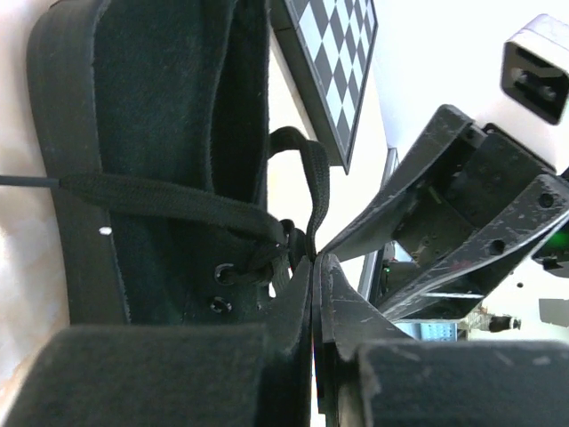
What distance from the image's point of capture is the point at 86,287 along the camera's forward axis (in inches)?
5.56

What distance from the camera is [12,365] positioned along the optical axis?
130 millimetres

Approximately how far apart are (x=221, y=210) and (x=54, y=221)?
61 millimetres

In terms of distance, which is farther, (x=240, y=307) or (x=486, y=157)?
(x=486, y=157)

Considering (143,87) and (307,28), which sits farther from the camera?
(307,28)

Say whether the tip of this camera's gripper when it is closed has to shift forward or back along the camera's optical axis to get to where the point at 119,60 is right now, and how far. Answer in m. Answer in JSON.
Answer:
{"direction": "back", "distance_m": 0.021}

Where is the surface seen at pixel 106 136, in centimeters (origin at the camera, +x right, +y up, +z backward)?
(-5.8, 2.5, -13.1)

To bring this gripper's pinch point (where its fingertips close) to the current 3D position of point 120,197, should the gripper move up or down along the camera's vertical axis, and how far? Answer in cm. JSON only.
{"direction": "up", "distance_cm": 2.4}

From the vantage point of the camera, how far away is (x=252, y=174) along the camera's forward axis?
0.518 ft

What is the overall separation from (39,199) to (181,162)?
0.163 ft

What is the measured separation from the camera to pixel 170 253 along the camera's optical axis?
0.474 feet

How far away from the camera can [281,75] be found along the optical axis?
31.5 centimetres

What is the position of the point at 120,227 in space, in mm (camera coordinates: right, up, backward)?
(-55, -5, -134)

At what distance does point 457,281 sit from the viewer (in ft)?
0.707

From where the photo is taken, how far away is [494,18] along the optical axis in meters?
0.568

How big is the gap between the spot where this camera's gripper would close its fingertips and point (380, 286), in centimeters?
45.2

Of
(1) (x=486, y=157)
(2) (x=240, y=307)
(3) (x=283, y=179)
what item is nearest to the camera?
(2) (x=240, y=307)

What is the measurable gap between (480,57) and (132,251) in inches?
26.38

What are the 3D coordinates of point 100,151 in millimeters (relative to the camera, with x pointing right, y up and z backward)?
(-60, 20, -130)

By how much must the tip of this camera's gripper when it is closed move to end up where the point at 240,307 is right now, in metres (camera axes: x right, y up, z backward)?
(-0.031, -0.018, -0.007)

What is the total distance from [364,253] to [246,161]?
12.3 centimetres

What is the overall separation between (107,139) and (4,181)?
3.2 cm

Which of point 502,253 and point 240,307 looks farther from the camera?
point 502,253

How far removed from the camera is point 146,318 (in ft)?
0.464

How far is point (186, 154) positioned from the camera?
0.141 metres

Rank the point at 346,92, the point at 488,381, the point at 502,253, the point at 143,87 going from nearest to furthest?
1. the point at 488,381
2. the point at 143,87
3. the point at 502,253
4. the point at 346,92

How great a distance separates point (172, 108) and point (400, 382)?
125 millimetres
